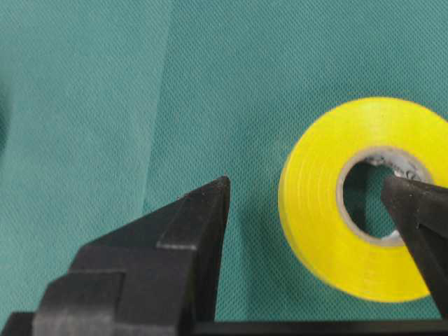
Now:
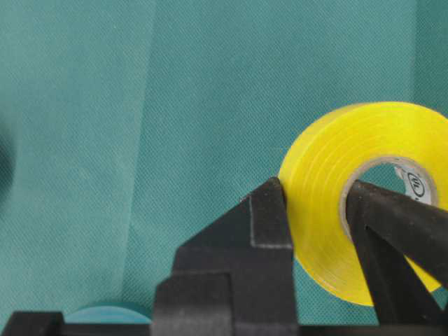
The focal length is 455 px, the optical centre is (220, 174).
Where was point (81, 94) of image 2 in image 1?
[90, 43]
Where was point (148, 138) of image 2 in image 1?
[169, 96]
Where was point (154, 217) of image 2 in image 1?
[174, 192]
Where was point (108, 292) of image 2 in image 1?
hidden
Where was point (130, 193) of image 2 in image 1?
[146, 162]
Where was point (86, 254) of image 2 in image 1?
[90, 235]
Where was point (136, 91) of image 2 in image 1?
[157, 39]
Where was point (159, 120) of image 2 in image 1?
[184, 75]
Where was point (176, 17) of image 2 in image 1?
out of view
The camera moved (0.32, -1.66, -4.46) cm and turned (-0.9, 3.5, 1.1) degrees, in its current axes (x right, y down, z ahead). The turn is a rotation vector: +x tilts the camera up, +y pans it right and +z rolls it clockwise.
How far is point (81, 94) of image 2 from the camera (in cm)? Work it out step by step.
Same point in image 1: (90, 43)
Lens distortion: small
Without the rotation = (90, 43) rotated by (0.9, -3.5, -1.1) degrees = (56, 35)
Shift in y = 35 - 94 = -59 px
Pixels from centre = 35 - 174 = -139 px
Depth = (focal length * move down - pixels from centre * move ahead) / shift = (455 * (-1.66) - (-139) * (-4.46)) / (-59) = (-755.3 - 619.94) / (-59) = -1375.24 / (-59) = 23.3 cm
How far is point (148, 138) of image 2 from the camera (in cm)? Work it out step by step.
Same point in image 1: (169, 96)
Lens distortion: small
Without the rotation = (169, 96) rotated by (0.9, -3.5, -1.1) degrees = (139, 89)
Shift in y = 89 - 138 = -49 px
Pixels from centre = 89 - 174 = -85 px
Depth = (focal length * move down - pixels from centre * move ahead) / shift = (455 * (-1.66) - (-85) * (-4.46)) / (-49) = (-755.3 - 379.1) / (-49) = -1134.4 / (-49) = 23.2 cm
